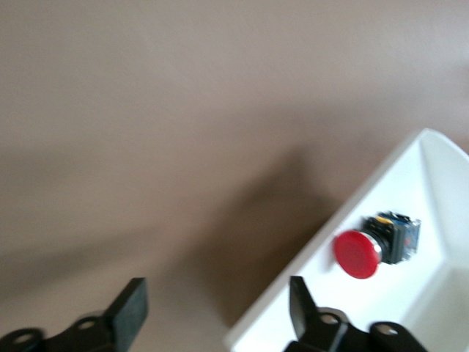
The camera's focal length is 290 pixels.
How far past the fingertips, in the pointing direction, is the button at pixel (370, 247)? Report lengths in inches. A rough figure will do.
4 in.
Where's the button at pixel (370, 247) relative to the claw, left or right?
right
